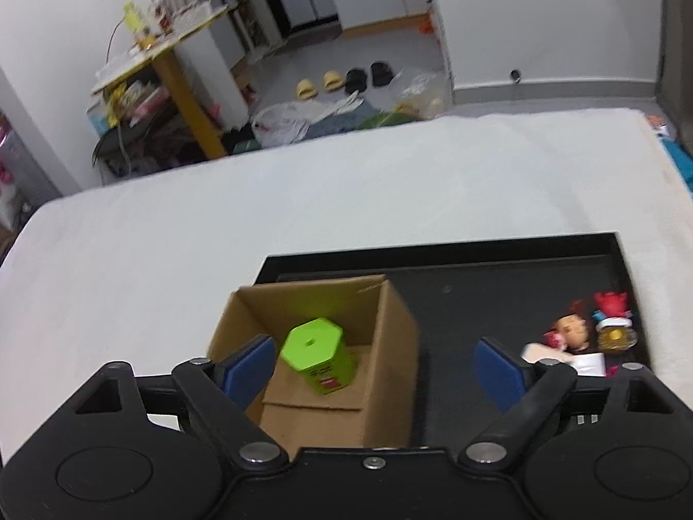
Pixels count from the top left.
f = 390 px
Input: For a two-finger grasp, how wide is the green plastic block (meters)? Roughly is fine.
Output: around 0.07 m
Input: Pick the nearer of the box located at x=369, y=412 and the tray.
Output: the box
